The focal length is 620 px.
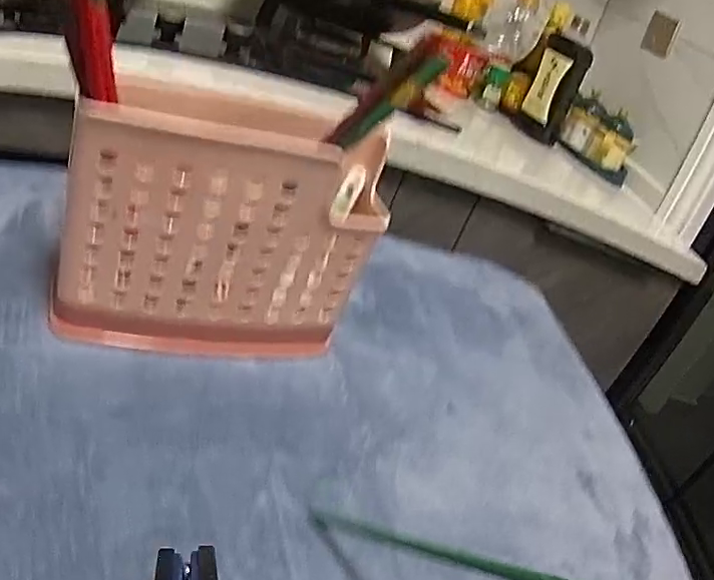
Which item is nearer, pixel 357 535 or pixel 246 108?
pixel 357 535

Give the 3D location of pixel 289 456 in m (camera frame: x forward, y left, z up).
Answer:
(0.331, 0.036, -0.091)

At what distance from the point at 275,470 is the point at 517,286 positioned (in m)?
0.410

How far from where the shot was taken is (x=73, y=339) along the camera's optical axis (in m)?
0.333

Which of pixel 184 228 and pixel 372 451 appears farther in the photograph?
pixel 372 451

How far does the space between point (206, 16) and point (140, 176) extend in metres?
0.844

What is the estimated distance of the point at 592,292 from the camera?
3.324 ft

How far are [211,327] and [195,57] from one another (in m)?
0.499

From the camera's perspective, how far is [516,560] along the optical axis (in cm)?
33.8

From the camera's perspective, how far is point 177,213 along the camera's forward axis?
1.011ft

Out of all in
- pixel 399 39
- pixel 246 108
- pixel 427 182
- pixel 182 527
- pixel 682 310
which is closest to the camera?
pixel 182 527

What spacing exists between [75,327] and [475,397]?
286 mm

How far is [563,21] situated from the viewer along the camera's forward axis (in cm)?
111.2

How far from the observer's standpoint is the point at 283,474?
0.318 meters

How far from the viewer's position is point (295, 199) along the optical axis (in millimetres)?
327

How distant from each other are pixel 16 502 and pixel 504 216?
0.768 metres

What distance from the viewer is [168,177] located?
29.5 cm

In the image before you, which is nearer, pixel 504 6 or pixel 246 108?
pixel 246 108

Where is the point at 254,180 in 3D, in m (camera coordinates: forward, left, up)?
(0.315, 0.051, 0.057)

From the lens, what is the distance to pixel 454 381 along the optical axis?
456mm

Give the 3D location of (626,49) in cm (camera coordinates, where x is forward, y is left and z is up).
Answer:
(126.0, -65.0, 56.6)

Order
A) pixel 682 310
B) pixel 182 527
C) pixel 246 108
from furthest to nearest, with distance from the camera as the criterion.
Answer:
pixel 682 310
pixel 246 108
pixel 182 527

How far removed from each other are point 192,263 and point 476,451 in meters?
0.222
